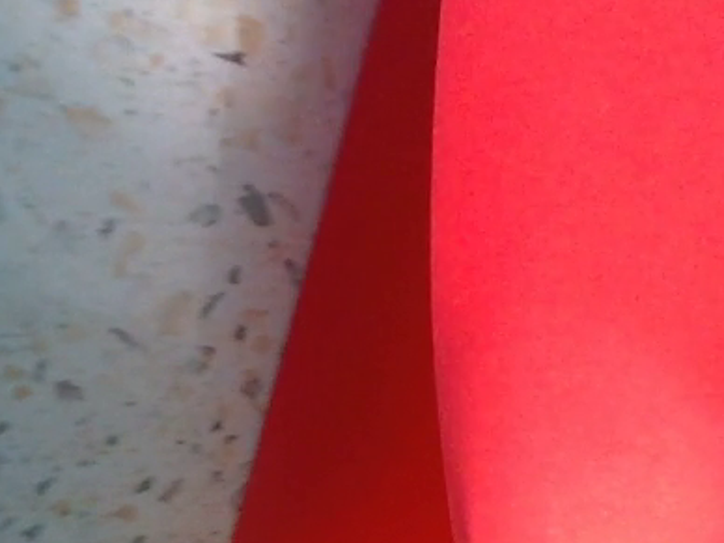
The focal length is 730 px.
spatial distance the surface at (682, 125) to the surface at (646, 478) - 7.3 cm
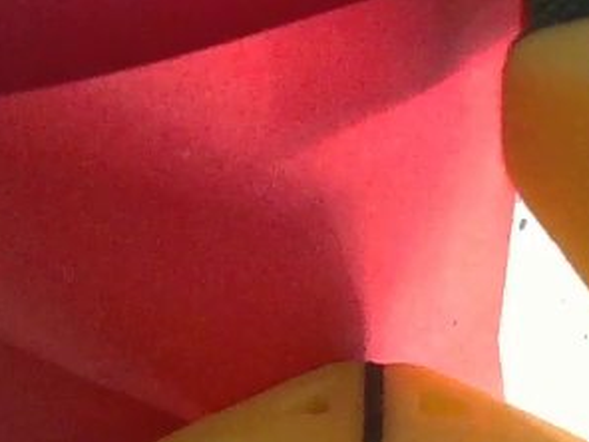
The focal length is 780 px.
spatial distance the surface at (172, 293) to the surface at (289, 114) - 2.0 cm
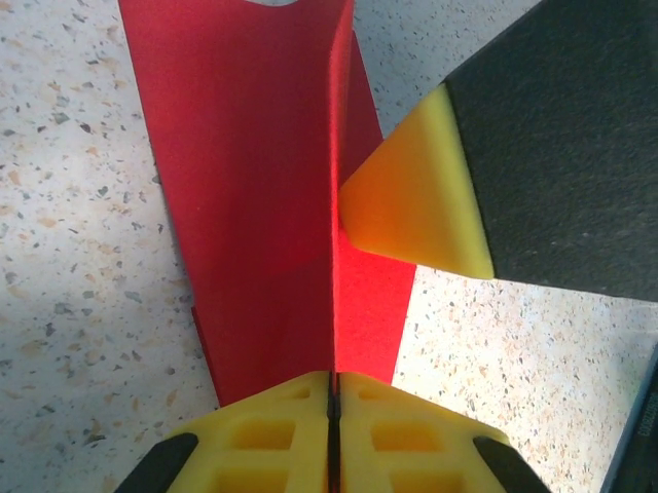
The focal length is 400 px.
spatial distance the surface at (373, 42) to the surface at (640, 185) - 14.6 cm
